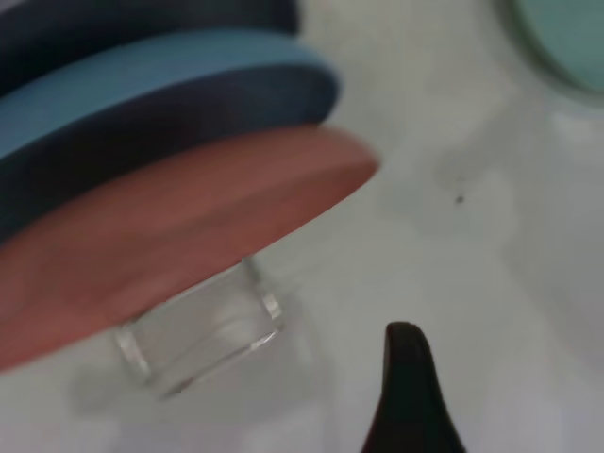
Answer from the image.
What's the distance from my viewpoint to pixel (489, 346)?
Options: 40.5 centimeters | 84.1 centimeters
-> 40.5 centimeters
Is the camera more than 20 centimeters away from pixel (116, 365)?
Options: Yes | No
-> Yes
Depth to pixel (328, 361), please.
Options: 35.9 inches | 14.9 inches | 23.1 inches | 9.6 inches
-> 14.9 inches
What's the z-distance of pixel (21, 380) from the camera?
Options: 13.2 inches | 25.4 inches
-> 13.2 inches
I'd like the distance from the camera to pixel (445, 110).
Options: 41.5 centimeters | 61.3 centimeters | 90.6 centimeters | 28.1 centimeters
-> 41.5 centimeters
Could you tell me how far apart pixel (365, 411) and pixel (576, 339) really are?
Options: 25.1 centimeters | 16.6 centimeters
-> 16.6 centimeters
